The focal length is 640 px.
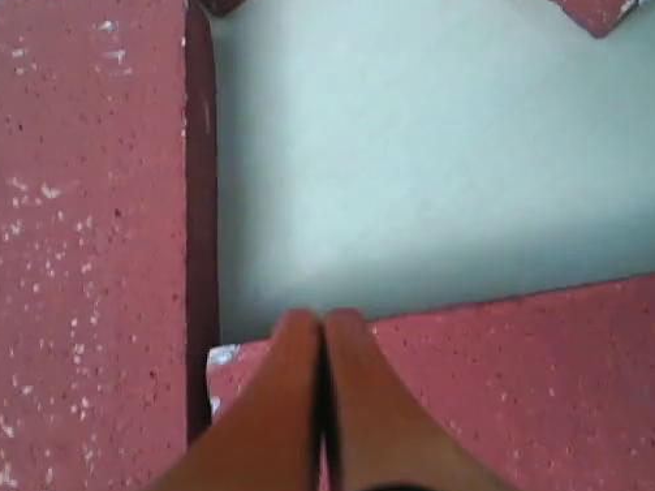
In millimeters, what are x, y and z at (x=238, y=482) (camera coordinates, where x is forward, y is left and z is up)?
(68, 9, -24)

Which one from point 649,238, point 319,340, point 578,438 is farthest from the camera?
point 649,238

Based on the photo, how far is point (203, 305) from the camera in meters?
0.243

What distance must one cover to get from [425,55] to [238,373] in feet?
0.510

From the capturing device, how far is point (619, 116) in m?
0.267

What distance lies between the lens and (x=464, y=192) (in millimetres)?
267

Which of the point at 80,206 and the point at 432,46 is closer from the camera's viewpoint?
the point at 80,206

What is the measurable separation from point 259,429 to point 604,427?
0.163 metres

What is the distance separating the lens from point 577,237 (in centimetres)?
26.2

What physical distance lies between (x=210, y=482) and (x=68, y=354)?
17.1 cm

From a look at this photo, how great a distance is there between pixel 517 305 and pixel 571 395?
0.102 feet

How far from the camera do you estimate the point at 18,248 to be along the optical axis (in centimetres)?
22.5

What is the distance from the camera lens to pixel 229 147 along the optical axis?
0.899ft

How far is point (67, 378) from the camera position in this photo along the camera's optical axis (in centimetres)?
22.0

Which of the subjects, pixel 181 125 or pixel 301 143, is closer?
pixel 181 125

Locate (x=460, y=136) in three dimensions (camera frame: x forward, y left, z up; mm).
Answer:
(270, -56, 46)

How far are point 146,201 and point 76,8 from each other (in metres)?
0.080

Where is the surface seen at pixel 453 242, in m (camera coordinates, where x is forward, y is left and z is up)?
(0.265, -0.052, 0.001)

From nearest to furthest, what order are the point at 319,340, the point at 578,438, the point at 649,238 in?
the point at 319,340 → the point at 578,438 → the point at 649,238

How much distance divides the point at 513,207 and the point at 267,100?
11.4 centimetres

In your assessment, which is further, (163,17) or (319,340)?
(163,17)

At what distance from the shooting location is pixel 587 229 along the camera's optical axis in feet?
0.861

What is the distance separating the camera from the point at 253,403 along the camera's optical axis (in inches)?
3.38
